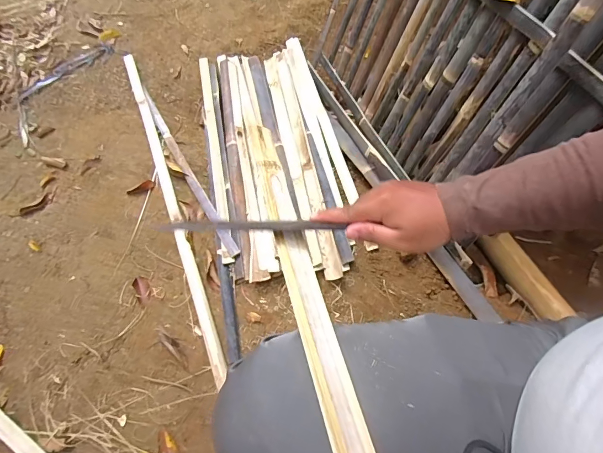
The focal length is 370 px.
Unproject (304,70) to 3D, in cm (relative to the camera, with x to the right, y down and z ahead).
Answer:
(1.1, -54.9, 132.1)

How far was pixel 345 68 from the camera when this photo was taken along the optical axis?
132.0 centimetres

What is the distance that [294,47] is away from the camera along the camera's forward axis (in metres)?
1.36

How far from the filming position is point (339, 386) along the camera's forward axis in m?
0.33

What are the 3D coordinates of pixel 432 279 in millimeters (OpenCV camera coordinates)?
(318, 128, 907)

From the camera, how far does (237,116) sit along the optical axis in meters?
1.24

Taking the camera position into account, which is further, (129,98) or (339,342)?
(129,98)

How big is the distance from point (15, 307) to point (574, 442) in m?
1.14

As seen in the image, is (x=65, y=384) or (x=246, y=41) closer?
(x=65, y=384)

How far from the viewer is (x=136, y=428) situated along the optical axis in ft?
2.61

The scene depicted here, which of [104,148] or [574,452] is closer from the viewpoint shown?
[574,452]

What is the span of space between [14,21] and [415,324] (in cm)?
204.8

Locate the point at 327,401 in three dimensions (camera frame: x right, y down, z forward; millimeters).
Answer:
(21, 146, 311)

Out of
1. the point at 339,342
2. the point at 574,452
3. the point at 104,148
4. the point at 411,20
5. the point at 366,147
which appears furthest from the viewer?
the point at 104,148

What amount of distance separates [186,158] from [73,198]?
1.148ft

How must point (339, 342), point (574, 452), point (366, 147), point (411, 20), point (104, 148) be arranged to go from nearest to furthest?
point (574, 452) → point (339, 342) → point (411, 20) → point (366, 147) → point (104, 148)

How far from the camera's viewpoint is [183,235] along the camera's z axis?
1.03 m

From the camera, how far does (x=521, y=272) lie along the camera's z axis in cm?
85.6

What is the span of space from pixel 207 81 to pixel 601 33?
45.17 inches

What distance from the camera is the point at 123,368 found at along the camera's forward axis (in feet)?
2.81

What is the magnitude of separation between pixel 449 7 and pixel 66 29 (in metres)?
1.52

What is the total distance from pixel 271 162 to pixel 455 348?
33.3 centimetres

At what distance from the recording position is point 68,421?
0.80 m
